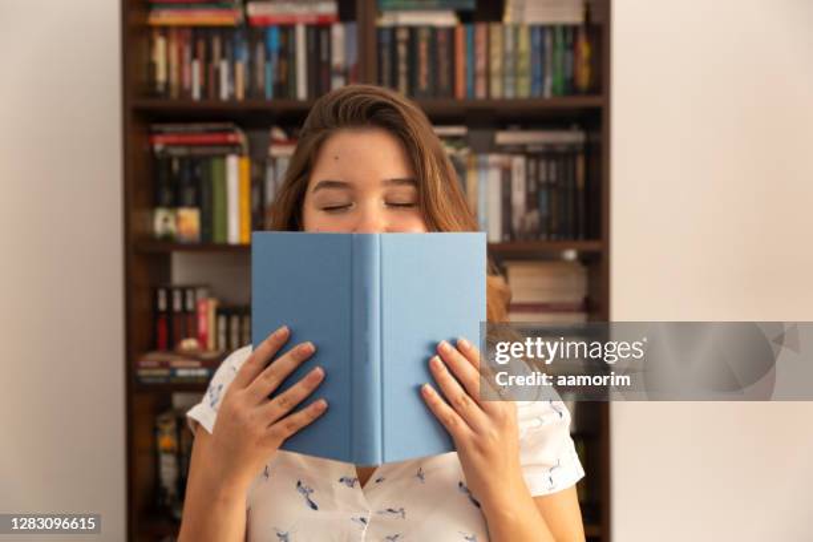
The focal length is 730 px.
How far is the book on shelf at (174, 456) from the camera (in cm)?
190.1
